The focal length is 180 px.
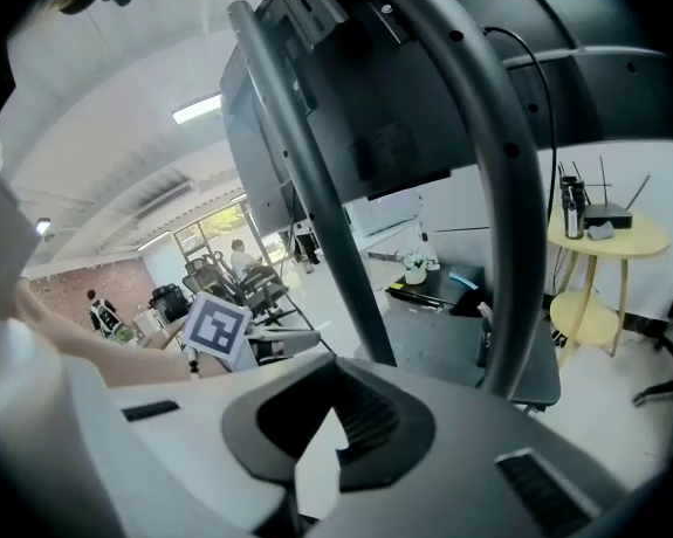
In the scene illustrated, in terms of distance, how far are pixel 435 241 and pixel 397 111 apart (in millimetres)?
1015

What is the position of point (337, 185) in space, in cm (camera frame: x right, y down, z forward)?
(0.2, -14.7, 29.2)

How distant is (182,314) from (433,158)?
4.061 metres

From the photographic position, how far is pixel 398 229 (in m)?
1.085

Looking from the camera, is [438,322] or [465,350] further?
[438,322]

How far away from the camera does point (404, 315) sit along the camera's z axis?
550 millimetres

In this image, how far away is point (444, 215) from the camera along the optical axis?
35.44 inches

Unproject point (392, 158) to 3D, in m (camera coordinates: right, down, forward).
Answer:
(0.077, -0.150, 0.211)

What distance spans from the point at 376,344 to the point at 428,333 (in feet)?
0.781

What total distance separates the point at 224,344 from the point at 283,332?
0.086 metres

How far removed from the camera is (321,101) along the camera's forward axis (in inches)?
8.96

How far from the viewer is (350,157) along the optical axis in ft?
0.821

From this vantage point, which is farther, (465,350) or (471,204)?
(471,204)

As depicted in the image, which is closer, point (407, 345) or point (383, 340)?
point (383, 340)

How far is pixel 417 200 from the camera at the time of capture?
1104mm

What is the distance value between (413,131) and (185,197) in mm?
4444

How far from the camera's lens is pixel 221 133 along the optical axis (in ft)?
6.386

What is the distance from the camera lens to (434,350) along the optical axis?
1.262 feet

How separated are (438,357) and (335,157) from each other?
1.568ft

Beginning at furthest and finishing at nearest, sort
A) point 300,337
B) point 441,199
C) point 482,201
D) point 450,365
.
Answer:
point 441,199
point 482,201
point 450,365
point 300,337

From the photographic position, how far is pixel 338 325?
1737 mm

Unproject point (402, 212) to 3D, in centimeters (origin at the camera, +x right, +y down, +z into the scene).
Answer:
(44.1, -37.9, 111.3)

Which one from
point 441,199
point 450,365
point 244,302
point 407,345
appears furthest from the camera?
point 244,302
